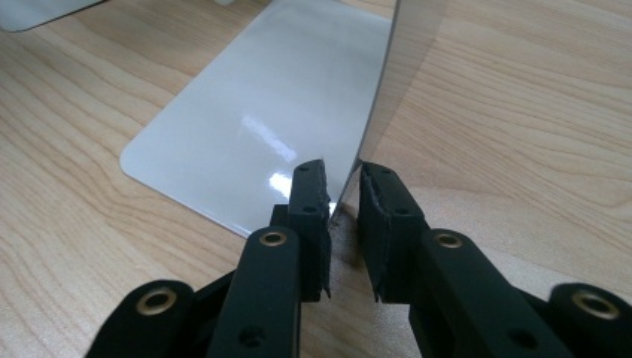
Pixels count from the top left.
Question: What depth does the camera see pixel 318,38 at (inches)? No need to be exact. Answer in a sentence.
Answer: Pixel 318,38 has a depth from the camera of 6 inches.

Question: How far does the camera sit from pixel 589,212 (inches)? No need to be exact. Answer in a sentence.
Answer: Pixel 589,212 lies at roughly 5 inches from the camera.

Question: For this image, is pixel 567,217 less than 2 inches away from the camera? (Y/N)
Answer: N

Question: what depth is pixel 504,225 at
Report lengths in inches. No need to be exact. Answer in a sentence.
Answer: From where the picture was taken, pixel 504,225 is about 4 inches away.

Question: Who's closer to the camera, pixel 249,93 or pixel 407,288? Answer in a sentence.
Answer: In the depth comparison of pixel 249,93 and pixel 407,288, the closer one is pixel 407,288.

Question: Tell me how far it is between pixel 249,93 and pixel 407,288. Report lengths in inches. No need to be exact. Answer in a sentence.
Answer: A straight line from pixel 249,93 to pixel 407,288 would be 4 inches long.

